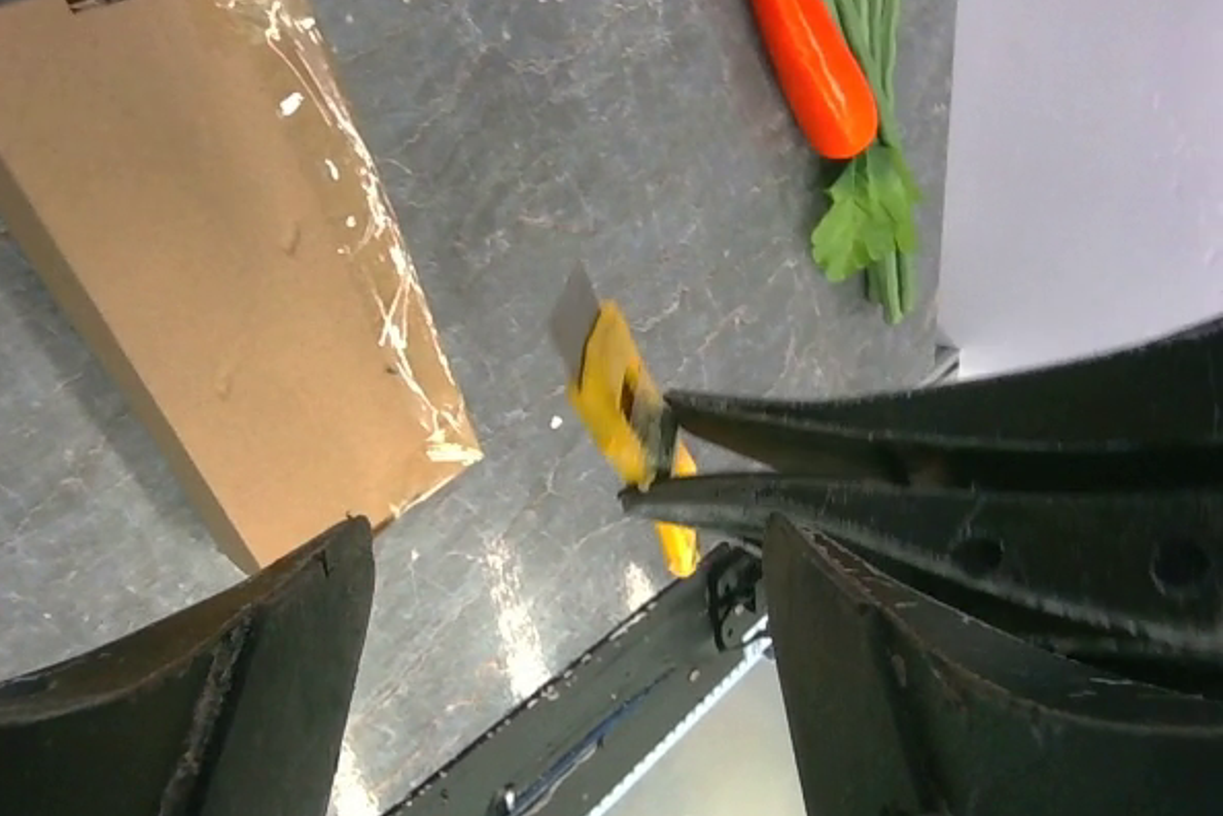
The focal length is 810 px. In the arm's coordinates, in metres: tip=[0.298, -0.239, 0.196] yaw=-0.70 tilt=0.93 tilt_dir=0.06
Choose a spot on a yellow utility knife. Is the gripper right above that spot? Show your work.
Yellow utility knife: at (618, 400)
Where the gripper would land: (252, 399)
Gap right in the image ≈ 0.018 m
Gap up in the image ≈ 0.020 m
Image right, in the arm's axes = (cos(yaw), sin(yaw)) = (cos(-0.70), sin(-0.70)) = (0.765, -0.644)
Image up, in the arm's axes = (-sin(yaw), cos(yaw)) = (0.644, 0.765)
Move = gap right * image right + gap up * image up = 0.018 * (0.765, -0.644) + 0.020 * (0.644, 0.765) = (0.027, 0.004) m
Target = tip + move = (0.298, -0.239) + (0.027, 0.004) = (0.325, -0.235) m
Length of the move = sqrt(0.027^2 + 0.004^2) = 0.027 m
Lined up (within 0.02 m)? 0.027 >= 0.02, so no
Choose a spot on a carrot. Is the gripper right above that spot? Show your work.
Carrot: at (808, 42)
Where the gripper would land: (252, 399)
Gap right in the image ≈ 0.335 m
Gap up in the image ≈ 0.138 m
Image right, in the arm's axes = (cos(yaw), sin(yaw)) = (cos(-0.70), sin(-0.70)) = (0.765, -0.644)
Image up, in the arm's axes = (-sin(yaw), cos(yaw)) = (0.644, 0.765)
Move = gap right * image right + gap up * image up = 0.335 * (0.765, -0.644) + 0.138 * (0.644, 0.765) = (0.345, -0.110) m
Target = tip + move = (0.298, -0.239) + (0.345, -0.110) = (0.643, -0.349) m
Length of the move = sqrt(0.345^2 + (-0.110)^2) = 0.362 m
Lined up (within 0.02 m)? 0.362 >= 0.02, so no
